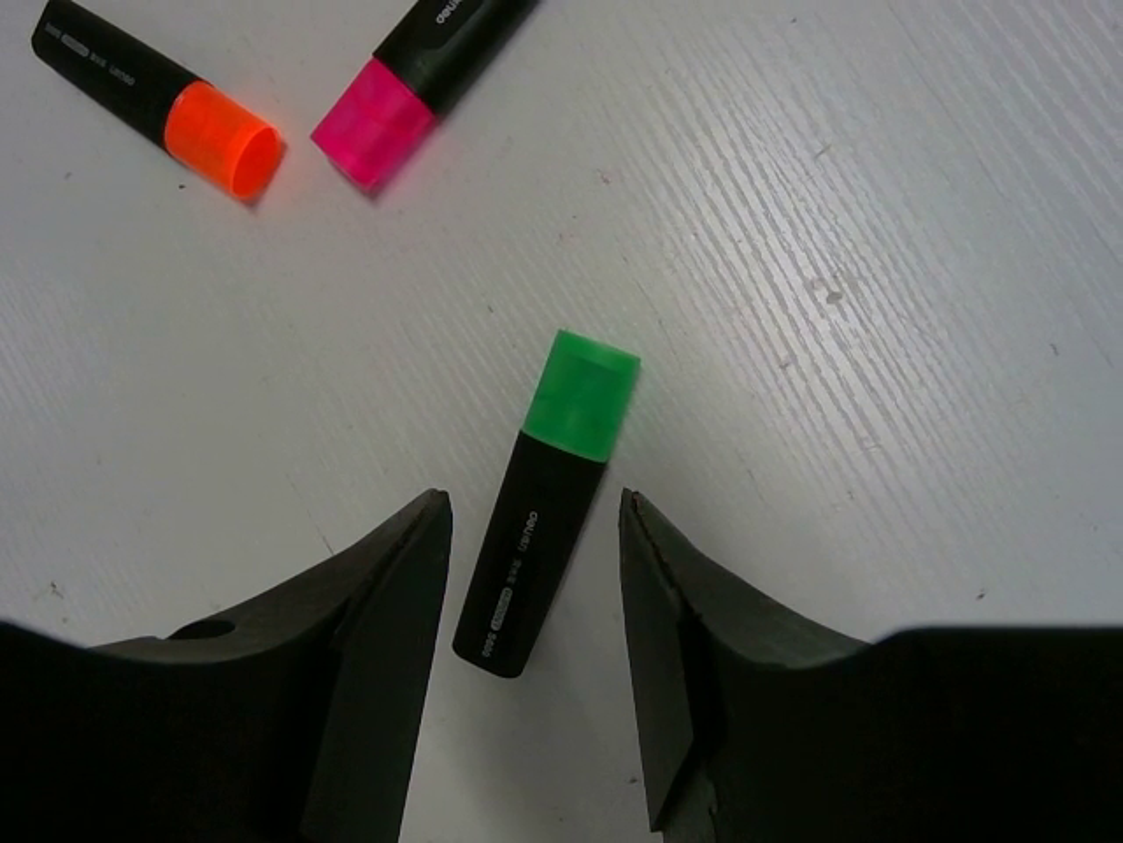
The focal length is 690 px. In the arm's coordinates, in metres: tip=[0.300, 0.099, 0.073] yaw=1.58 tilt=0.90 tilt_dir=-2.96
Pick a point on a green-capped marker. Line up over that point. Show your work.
Green-capped marker: pixel (544, 527)
Spot straight below the gripper: (579, 489)
Error right in the image ≈ -0.010 m
Error up in the image ≈ -0.012 m
Image right, in the arm's axes = (cos(yaw), sin(yaw)) = (cos(1.58), sin(1.58)) = (-0.009, 1.000)
Image up, in the arm's axes = (-sin(yaw), cos(yaw)) = (-1.000, -0.009)
Move = error right · image right + error up · image up = -0.010 · (-0.009, 1.000) + (-0.012) · (-1.000, -0.009) = (0.012, -0.010) m
Goal = tip + move = (0.300, 0.099) + (0.012, -0.010) = (0.312, 0.089) m
Length of the move = √(0.012² + (-0.010)²) = 0.016 m
Lined up to begin with (within 0.02 m)? 0.016 < 0.02, so yes
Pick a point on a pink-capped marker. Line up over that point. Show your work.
Pink-capped marker: pixel (420, 81)
Spot straight below the gripper: (579, 489)
Error right in the image ≈ -0.049 m
Error up in the image ≈ 0.122 m
Image right, in the arm's axes = (cos(yaw), sin(yaw)) = (cos(1.58), sin(1.58)) = (-0.009, 1.000)
Image up, in the arm's axes = (-sin(yaw), cos(yaw)) = (-1.000, -0.009)
Move = error right · image right + error up · image up = -0.049 · (-0.009, 1.000) + 0.122 · (-1.000, -0.009) = (-0.122, -0.050) m
Goal = tip + move = (0.300, 0.099) + (-0.122, -0.050) = (0.178, 0.049) m
Length of the move = √((-0.122)² + (-0.050)²) = 0.132 m
Lined up to begin with (within 0.02 m)? 0.132 ≥ 0.02, so no
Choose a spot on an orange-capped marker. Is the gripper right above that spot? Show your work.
Orange-capped marker: pixel (158, 106)
Spot straight below the gripper: (579, 489)
Error right in the image ≈ -0.142 m
Error up in the image ≈ 0.124 m
Image right, in the arm's axes = (cos(yaw), sin(yaw)) = (cos(1.58), sin(1.58)) = (-0.009, 1.000)
Image up, in the arm's axes = (-sin(yaw), cos(yaw)) = (-1.000, -0.009)
Move = error right · image right + error up · image up = -0.142 · (-0.009, 1.000) + 0.124 · (-1.000, -0.009) = (-0.123, -0.143) m
Goal = tip + move = (0.300, 0.099) + (-0.123, -0.143) = (0.177, -0.044) m
Length of the move = √((-0.123)² + (-0.143)²) = 0.189 m
Lined up (within 0.02 m)? 0.189 ≥ 0.02, so no
